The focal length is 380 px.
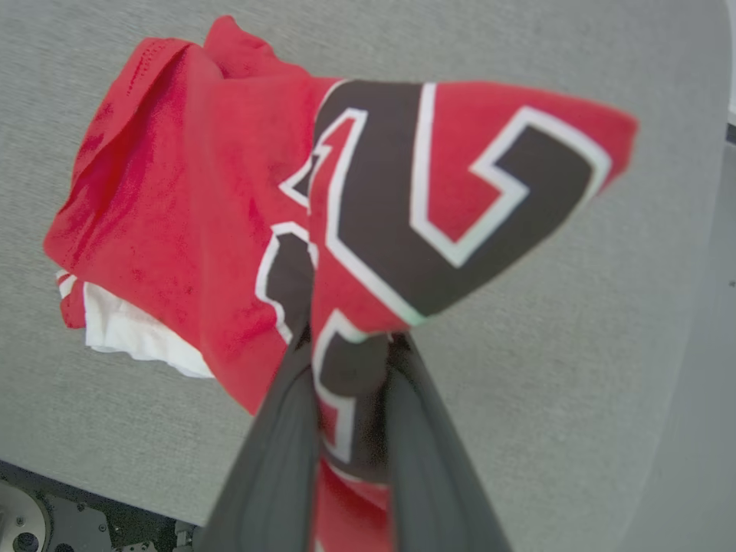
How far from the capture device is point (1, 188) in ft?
0.594

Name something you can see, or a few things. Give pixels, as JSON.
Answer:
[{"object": "garment", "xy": [179, 215]}]

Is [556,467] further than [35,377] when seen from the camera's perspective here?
Yes

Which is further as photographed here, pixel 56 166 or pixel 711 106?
pixel 711 106

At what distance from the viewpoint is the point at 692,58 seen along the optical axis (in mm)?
265

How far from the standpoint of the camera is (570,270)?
0.242 m

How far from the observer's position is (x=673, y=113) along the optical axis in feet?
0.839

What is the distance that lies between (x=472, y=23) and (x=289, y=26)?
0.365 feet

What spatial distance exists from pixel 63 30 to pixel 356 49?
16.1 cm

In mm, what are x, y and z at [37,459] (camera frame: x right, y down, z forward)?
(-189, 106, 198)

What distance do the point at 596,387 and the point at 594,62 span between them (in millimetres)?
208

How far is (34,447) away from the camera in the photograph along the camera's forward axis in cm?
19.7

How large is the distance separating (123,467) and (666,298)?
35.0cm

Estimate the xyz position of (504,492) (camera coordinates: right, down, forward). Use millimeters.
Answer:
(83, 132, 233)

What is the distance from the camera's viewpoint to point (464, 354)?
0.230m

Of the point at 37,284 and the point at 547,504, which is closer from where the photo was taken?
the point at 37,284

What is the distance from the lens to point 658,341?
250 millimetres

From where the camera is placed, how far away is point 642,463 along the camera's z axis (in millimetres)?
244
